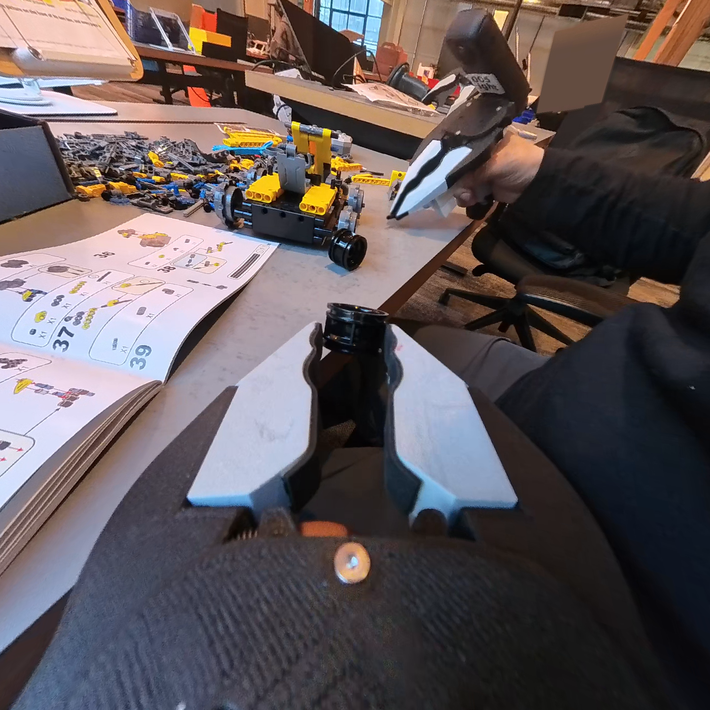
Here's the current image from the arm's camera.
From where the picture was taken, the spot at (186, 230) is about 0.267 m away.
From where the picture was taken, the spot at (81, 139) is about 0.355 m away.
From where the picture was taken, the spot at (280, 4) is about 0.837 m away.
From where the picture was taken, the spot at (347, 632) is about 0.043 m away.
